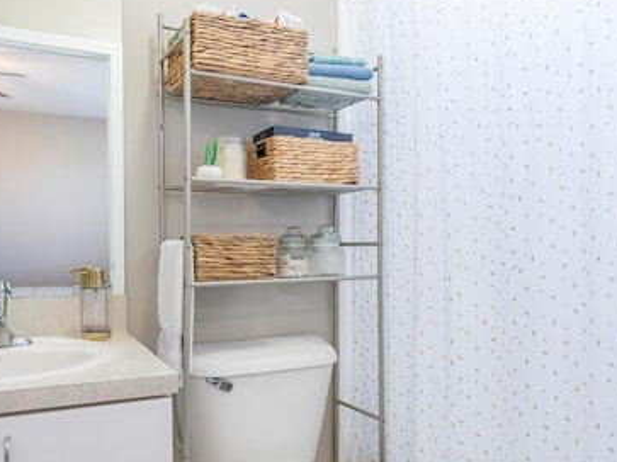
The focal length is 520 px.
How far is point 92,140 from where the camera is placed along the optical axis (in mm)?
1481

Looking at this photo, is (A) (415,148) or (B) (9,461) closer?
(B) (9,461)

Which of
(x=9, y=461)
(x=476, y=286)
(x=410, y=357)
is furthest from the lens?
(x=410, y=357)

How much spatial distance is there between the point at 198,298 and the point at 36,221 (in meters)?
0.52

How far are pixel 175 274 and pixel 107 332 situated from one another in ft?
0.87

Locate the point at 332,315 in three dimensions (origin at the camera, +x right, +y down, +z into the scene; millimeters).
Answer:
(82, 305, 1883)

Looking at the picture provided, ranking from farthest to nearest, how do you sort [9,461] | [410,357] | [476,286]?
[410,357]
[476,286]
[9,461]

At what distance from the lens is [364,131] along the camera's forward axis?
182 centimetres

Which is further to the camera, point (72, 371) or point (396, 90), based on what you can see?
point (396, 90)

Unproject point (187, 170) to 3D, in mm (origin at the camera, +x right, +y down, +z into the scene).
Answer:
(-323, -161, 1352)

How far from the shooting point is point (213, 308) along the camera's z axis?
1.64 meters

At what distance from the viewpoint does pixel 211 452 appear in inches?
56.8

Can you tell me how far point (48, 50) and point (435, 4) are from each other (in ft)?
3.63

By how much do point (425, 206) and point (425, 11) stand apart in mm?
566

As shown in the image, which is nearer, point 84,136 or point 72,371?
point 72,371

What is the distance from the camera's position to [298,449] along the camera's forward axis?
1.56m

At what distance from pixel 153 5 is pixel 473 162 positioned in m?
1.05

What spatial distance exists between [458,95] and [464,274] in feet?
1.56

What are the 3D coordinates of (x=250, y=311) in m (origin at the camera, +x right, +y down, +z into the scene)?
(-0.20, 0.27, 1.71)

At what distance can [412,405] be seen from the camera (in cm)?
160

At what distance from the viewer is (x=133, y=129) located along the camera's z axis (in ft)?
5.00

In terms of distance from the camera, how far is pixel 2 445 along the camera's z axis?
903 millimetres

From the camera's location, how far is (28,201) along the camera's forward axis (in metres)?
1.40
